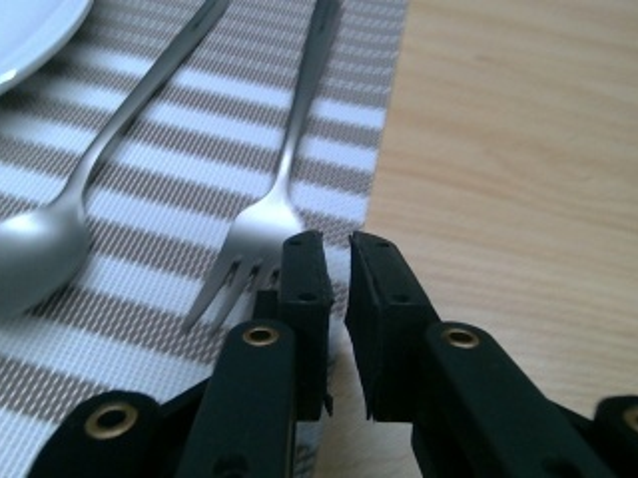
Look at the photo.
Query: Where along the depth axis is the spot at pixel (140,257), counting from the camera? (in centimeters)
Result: 12.6 centimeters
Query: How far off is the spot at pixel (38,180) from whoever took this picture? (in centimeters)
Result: 13.6 centimeters
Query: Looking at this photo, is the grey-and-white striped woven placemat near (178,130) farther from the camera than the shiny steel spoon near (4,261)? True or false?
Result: True
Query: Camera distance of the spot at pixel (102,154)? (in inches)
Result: 5.7 inches
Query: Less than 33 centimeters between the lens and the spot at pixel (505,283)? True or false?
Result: True
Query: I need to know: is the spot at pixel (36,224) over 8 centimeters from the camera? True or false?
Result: True
